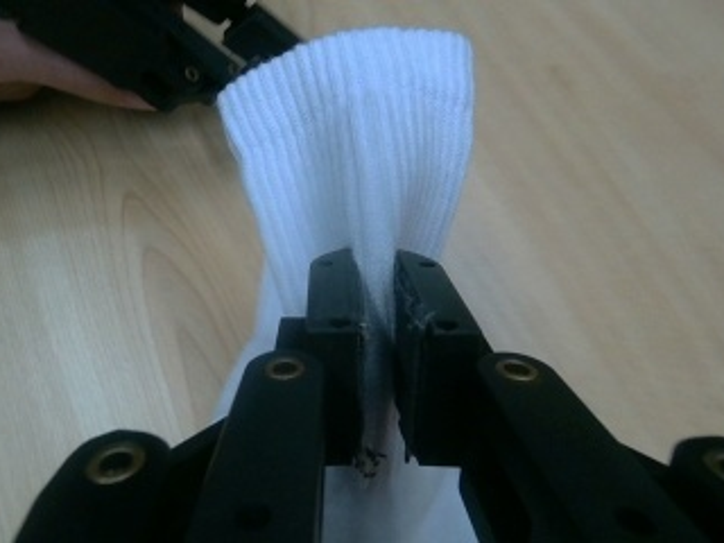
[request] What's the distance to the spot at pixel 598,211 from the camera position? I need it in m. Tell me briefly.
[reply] Maybe 0.235 m.
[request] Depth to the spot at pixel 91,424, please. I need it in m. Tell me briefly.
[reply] 0.171 m.
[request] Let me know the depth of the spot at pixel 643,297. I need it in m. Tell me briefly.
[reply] 0.221 m, roughly.
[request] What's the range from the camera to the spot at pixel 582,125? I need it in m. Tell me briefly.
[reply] Roughly 0.254 m from the viewpoint.
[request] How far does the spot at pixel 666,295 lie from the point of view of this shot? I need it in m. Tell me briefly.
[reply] Maybe 0.223 m.
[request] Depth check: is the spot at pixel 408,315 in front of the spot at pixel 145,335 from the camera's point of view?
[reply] yes
